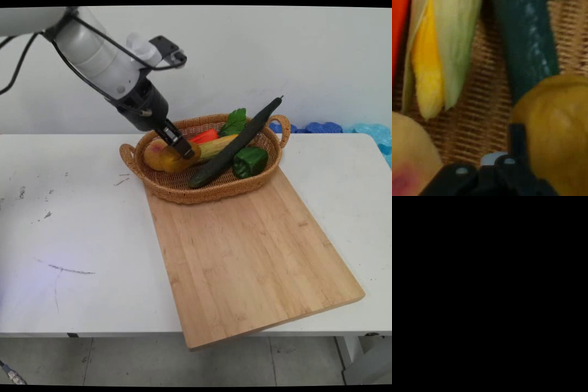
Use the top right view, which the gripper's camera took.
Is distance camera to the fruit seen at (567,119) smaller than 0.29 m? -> Yes.
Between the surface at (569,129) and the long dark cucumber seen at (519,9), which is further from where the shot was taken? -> The long dark cucumber seen at (519,9).
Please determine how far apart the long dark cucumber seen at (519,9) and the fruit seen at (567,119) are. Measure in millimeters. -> 139 mm.
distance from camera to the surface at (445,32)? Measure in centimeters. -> 30.4 cm.
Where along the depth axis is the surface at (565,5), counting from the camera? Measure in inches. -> 14.0 in.
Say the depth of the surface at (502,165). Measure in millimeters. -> 143 mm.
